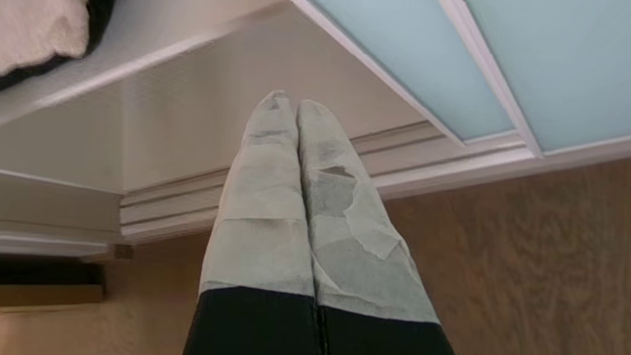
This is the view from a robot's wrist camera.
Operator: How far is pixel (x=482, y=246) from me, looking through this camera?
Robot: 89.1 centimetres
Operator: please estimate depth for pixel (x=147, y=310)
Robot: 114.9 centimetres
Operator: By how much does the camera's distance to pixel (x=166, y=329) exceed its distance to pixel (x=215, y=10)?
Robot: 61.8 centimetres
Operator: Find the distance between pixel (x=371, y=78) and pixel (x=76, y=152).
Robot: 60.3 centimetres
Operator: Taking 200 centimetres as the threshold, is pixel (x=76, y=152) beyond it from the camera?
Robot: No
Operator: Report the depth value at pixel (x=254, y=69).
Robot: 102.9 centimetres
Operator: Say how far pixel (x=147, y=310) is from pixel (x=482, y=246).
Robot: 70.8 centimetres
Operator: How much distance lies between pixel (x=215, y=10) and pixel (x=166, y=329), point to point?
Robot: 81.8 centimetres
